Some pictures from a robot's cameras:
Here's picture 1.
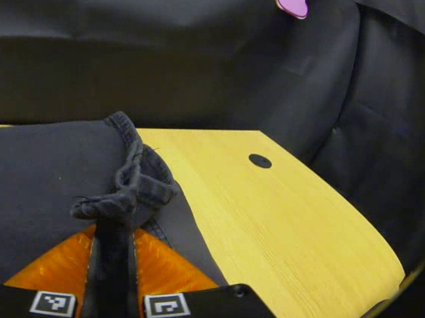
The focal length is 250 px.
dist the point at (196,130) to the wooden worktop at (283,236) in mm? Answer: approx. 344 millimetres
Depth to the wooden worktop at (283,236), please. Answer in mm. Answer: approx. 359 millimetres
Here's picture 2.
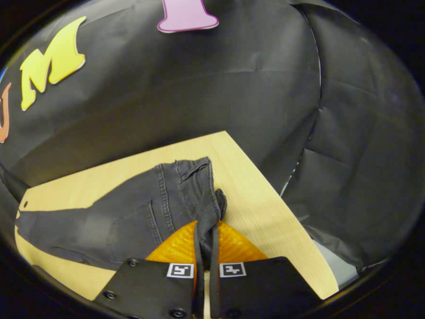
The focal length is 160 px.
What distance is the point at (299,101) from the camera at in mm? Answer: approx. 442 millimetres
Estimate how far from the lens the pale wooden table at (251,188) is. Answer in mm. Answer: approx. 271 millimetres
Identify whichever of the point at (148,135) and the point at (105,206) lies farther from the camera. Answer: the point at (148,135)
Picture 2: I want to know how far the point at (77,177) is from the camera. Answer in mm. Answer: approx. 384 millimetres
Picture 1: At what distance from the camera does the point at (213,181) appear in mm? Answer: approx. 422 millimetres
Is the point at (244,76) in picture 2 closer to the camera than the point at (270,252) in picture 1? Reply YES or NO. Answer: NO
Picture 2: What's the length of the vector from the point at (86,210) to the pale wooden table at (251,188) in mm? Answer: approx. 373 millimetres
